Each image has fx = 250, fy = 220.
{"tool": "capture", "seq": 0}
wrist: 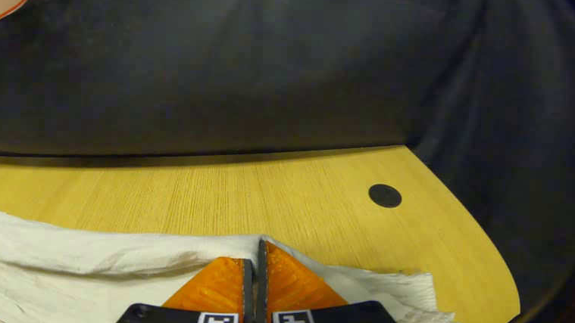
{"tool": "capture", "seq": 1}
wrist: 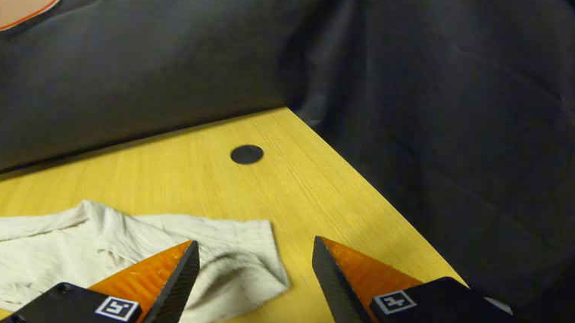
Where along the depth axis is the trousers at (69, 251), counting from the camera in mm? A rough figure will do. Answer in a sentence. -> That's 192 mm.
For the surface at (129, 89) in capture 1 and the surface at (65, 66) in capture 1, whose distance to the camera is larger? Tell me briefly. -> The surface at (129, 89) in capture 1.
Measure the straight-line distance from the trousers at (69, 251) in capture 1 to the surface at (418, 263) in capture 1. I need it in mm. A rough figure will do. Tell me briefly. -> Around 437 mm, point to point.
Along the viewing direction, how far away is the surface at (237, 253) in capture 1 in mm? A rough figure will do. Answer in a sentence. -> That's 226 mm.
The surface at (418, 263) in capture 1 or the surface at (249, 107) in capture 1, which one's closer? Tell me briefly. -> Going with the surface at (418, 263) in capture 1.
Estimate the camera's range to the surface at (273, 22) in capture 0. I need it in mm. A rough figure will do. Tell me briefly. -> Somewhere near 233 mm.
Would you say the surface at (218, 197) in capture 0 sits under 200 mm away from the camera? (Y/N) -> N
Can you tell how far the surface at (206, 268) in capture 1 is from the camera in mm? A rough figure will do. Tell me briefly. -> Somewhere near 200 mm.
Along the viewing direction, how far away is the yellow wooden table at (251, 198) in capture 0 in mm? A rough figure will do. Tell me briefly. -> Close to 340 mm.
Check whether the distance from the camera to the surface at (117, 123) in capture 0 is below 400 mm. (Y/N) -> Y
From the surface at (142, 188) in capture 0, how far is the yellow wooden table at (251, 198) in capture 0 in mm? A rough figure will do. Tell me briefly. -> 169 mm
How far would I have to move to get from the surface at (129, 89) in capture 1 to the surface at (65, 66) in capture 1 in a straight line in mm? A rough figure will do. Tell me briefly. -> Best guess: 121 mm.
